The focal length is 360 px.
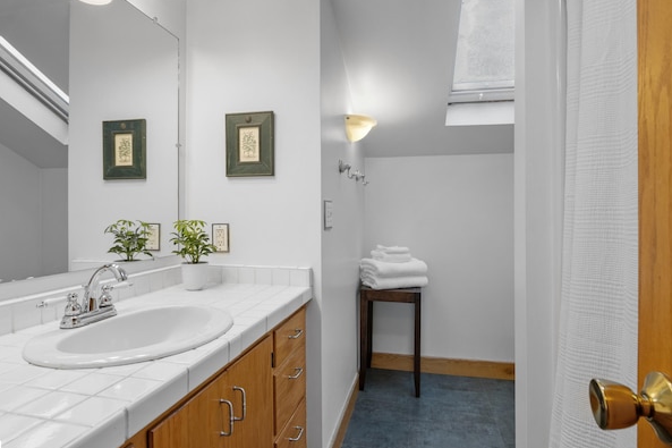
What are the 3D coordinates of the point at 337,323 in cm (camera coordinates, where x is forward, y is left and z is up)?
(190, -1, -52)

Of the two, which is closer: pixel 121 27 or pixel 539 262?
pixel 539 262

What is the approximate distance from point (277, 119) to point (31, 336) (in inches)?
44.8

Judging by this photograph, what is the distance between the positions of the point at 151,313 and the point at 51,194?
1.59 feet

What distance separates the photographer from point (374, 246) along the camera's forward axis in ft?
9.52

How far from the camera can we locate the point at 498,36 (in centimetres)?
205

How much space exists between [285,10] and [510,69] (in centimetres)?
147

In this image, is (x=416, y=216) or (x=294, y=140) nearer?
(x=294, y=140)

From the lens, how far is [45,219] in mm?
1151

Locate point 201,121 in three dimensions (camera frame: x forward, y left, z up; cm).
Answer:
(172, 64, 49)

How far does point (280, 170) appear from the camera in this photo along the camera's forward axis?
1.62 meters

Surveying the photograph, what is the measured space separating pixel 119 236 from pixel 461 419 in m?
2.08

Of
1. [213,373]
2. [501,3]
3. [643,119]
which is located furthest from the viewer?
[501,3]

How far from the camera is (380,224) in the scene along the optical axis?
113 inches

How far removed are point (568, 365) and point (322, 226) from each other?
106 cm

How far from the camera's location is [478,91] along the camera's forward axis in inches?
93.4

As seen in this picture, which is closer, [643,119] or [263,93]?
[643,119]

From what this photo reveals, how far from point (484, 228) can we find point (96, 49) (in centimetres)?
254

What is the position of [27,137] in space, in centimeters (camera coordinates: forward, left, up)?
(109, 92, 26)

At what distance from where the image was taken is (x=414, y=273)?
2518 millimetres

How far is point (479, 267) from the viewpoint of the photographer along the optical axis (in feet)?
9.00

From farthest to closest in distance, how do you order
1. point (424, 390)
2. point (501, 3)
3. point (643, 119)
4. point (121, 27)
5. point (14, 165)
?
point (424, 390)
point (501, 3)
point (121, 27)
point (14, 165)
point (643, 119)

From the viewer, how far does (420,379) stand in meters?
2.68
